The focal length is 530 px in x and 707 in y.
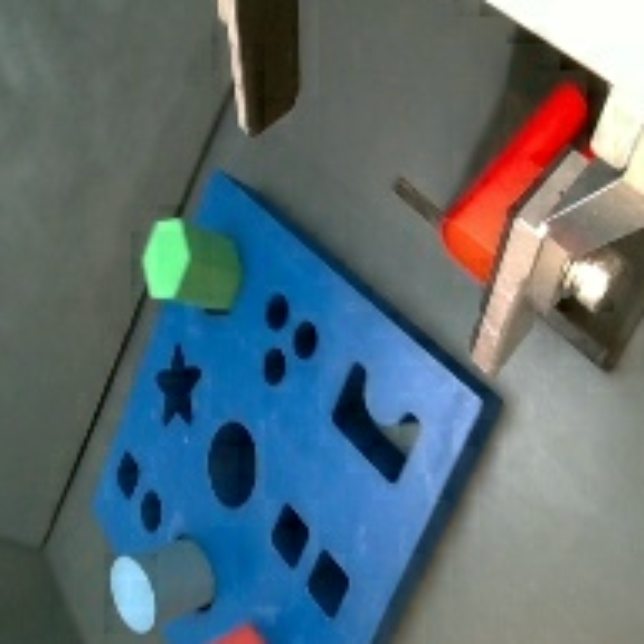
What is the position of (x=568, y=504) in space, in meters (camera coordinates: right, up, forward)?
(0.137, -0.076, 0.287)

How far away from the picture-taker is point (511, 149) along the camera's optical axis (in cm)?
27.0

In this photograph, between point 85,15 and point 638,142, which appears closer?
point 638,142

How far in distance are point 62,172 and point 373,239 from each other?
0.265 metres

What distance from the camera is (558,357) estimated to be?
0.296m

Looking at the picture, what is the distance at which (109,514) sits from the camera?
0.413 meters

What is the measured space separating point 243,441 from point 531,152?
0.796 ft

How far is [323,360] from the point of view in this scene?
320mm

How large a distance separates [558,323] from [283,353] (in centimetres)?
17.7

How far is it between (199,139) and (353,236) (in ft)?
0.531

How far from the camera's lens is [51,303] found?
0.465 m

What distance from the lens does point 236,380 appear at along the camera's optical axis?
355 millimetres

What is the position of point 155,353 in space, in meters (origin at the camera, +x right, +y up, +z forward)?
(-0.125, -0.018, 0.399)

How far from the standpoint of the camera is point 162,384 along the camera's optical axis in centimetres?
39.4

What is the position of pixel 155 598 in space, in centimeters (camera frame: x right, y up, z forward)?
(-9.8, -12.3, 31.2)

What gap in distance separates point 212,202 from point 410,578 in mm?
231

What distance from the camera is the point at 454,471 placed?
281 millimetres

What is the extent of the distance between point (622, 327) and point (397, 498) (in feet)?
0.455

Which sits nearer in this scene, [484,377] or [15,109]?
[484,377]

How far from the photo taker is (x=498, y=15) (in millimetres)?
330

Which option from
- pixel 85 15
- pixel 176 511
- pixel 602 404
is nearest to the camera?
pixel 602 404

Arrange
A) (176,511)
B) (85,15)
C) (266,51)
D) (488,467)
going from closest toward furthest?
(266,51) → (488,467) → (176,511) → (85,15)
